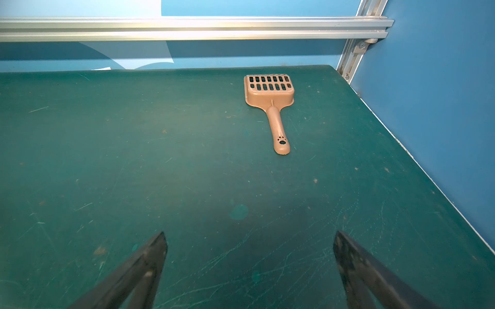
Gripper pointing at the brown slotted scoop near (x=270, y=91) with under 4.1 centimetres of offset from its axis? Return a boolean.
False
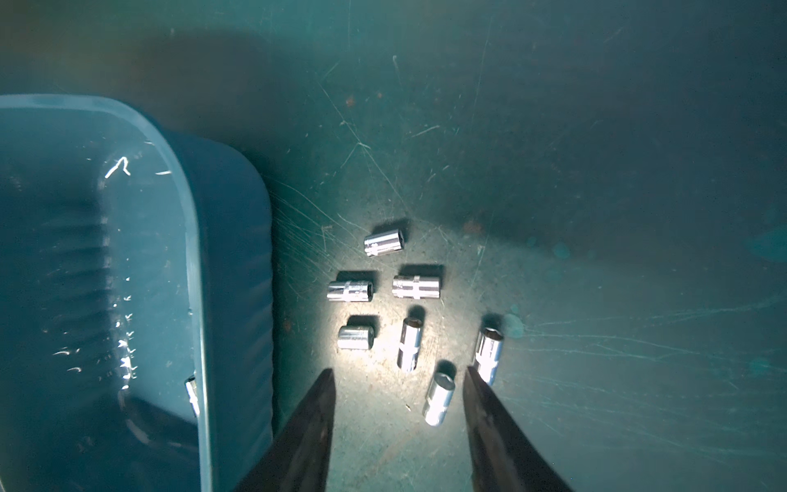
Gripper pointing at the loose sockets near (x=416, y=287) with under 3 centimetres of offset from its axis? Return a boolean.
True
